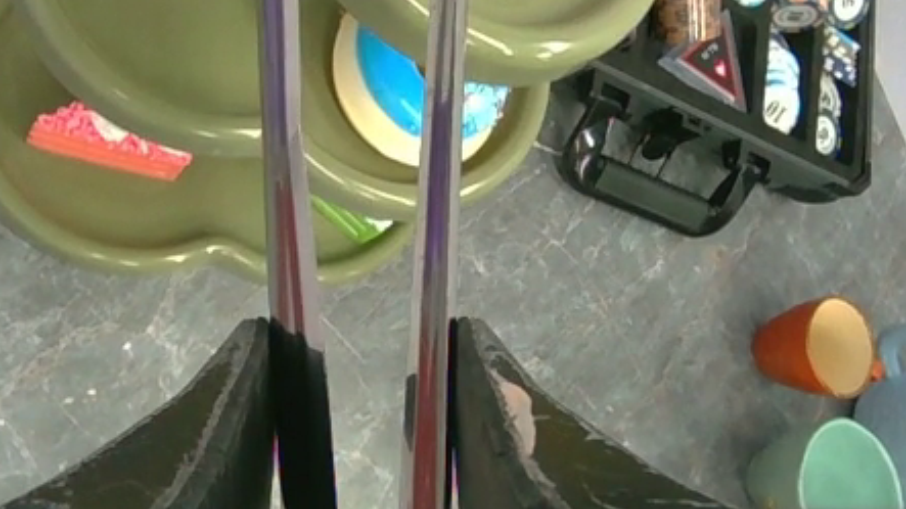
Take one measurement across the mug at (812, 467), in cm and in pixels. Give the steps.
Physical span ~ 9.0 cm
Edges: (749, 467), (894, 467)
Span in pixels = 894 - 749 = 145 px
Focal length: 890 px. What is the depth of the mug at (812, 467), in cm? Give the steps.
Depth = focal length * physical span / span in pixels = 890 * 9.0 / 145 = 55.2 cm
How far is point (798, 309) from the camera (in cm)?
57.4
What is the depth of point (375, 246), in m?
0.468
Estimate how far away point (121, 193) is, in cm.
42.1
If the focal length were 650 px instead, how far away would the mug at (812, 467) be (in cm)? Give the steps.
Depth = focal length * physical span / span in pixels = 650 * 9.0 / 145 = 40.3 cm
